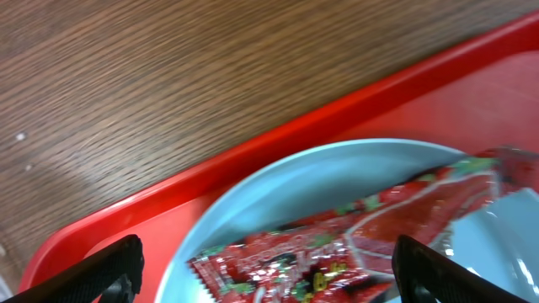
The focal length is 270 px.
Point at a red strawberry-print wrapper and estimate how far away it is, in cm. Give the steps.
Location: (315, 261)
Edge pixels: (358, 200), (389, 286)
Size in pixels = √((389 - 358)² + (286 - 200)²) = 91 px
Real size ≈ 3.9 cm
Depth = focal length × real size / size in pixels = 270 × 3.9 / 91 = 11.6 cm
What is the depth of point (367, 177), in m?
0.122
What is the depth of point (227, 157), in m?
0.114
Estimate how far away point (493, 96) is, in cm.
12.5
